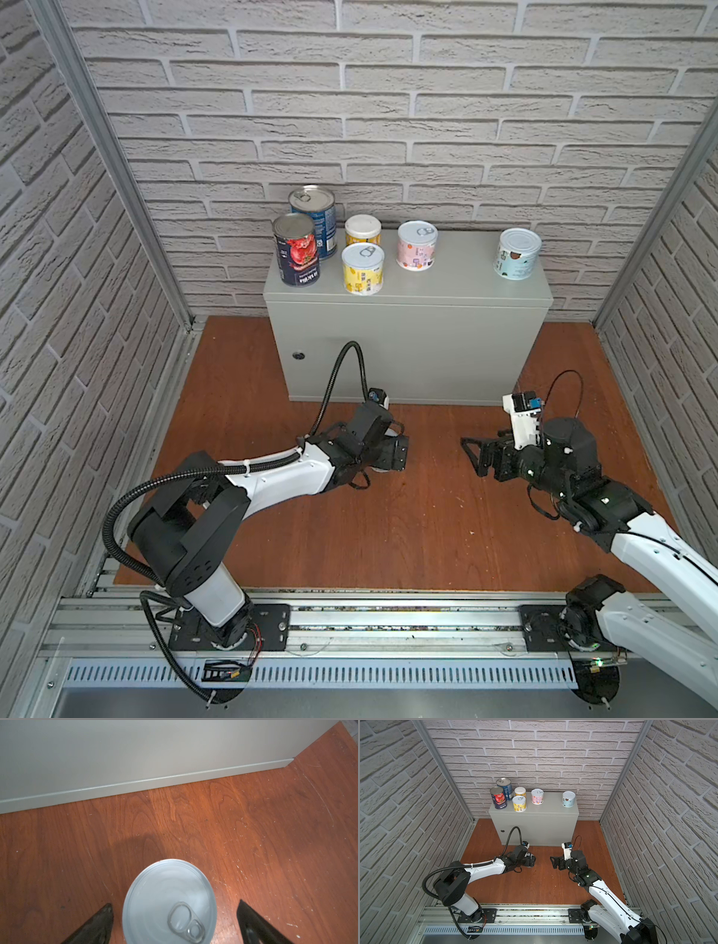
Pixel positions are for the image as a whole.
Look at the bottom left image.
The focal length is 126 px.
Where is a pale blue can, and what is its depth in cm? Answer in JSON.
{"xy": [169, 902], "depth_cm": 10.1}
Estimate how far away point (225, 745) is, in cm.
16.0
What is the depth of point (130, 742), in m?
0.119
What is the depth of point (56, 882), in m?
0.141
